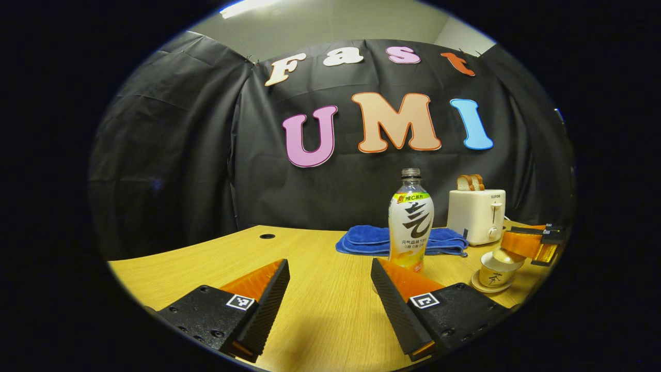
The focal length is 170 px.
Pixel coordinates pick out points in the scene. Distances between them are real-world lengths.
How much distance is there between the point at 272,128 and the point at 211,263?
0.833 meters

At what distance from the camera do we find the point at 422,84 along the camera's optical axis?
0.619 meters

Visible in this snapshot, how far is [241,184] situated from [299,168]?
34.5 centimetres

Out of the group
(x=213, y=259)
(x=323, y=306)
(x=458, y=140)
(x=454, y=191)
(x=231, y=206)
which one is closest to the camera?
(x=323, y=306)

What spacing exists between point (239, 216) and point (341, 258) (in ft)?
2.306

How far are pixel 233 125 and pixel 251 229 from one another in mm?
716

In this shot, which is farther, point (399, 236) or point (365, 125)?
point (365, 125)

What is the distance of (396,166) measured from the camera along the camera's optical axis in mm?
701

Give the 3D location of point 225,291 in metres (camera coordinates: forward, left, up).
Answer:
(0.068, 0.067, -0.073)

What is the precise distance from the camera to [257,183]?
826 mm

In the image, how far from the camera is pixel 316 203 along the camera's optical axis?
2.682ft

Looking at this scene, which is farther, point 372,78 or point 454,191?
point 372,78

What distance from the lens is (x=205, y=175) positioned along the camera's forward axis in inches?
26.47

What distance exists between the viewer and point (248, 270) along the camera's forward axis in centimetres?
30.1

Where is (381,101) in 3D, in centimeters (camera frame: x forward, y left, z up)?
(66.4, -23.3, 47.9)

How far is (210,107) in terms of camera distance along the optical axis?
25.72 inches

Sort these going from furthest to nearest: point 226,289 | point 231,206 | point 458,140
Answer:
point 231,206 > point 458,140 > point 226,289

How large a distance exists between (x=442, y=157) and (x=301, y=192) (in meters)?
0.725

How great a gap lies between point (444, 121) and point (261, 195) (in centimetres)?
104.3

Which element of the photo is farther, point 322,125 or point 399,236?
point 322,125

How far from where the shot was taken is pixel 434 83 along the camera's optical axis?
60.0 cm

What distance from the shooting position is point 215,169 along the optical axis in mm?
727

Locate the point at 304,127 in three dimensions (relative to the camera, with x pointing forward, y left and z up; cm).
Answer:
(82.5, 15.2, 37.8)
